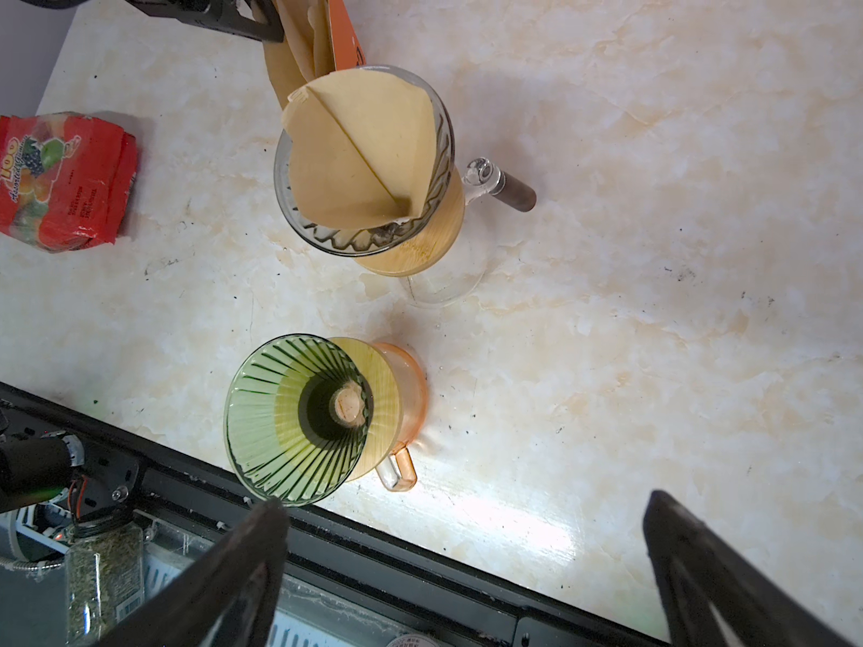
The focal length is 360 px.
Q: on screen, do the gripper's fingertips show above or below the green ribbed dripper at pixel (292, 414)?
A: Below
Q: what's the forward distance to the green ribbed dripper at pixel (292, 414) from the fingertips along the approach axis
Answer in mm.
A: 148 millimeters
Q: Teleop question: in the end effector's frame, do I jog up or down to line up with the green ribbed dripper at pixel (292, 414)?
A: Down
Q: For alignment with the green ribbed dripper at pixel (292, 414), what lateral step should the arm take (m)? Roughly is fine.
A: Left: 0.13 meters
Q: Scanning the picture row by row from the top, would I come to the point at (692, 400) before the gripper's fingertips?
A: Yes
